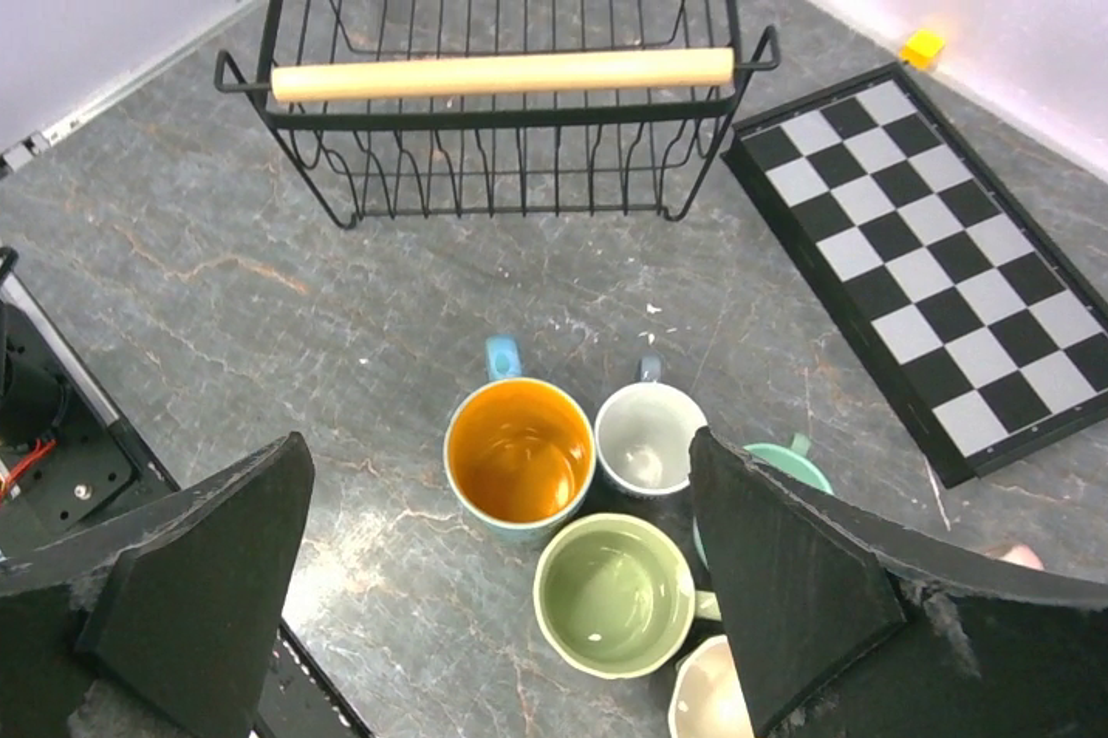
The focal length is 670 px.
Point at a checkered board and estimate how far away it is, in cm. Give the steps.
Position in the image: (1003, 359)
Endpoints: (825, 91), (1060, 436)
Size in pixels = sqrt((1060 - 825)^2 + (436 - 91)^2) = 417 px
Actual size: about 31.0 cm
Depth = focal length * actual size / size in pixels = 670 * 31.0 / 417 = 49.8 cm
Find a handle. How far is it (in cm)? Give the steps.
Position in the image: (666, 68)
Endpoints: (271, 84), (732, 65)
Size in pixels = sqrt((732 - 271)^2 + (84 - 65)^2) = 461 px
Actual size: about 24.6 cm
Depth = focal length * actual size / size in pixels = 670 * 24.6 / 461 = 35.8 cm
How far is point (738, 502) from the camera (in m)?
0.119
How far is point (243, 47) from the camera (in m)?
0.641
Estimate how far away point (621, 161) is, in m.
0.545
